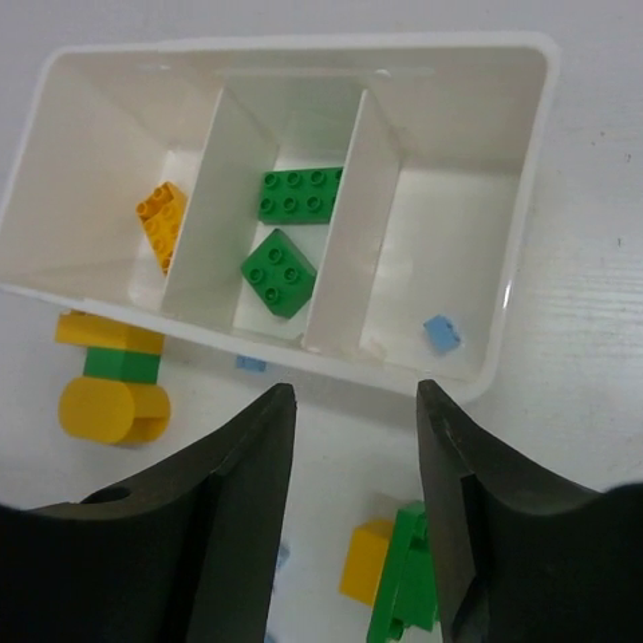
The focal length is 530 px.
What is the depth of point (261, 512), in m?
0.10
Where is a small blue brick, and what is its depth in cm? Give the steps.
Location: (441, 331)
Opposite edges: (432, 317), (451, 349)
Size in the image = √((451 − 432)² + (349 − 317)²) = 37 px
Real size ≈ 2.0 cm
Depth = focal length × real size ÷ size in the image = 530 × 2.0 ÷ 37 = 28.6 cm
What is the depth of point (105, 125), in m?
0.33
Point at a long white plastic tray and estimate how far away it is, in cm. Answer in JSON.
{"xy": [429, 119], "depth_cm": 26.3}
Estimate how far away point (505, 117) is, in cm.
24.3
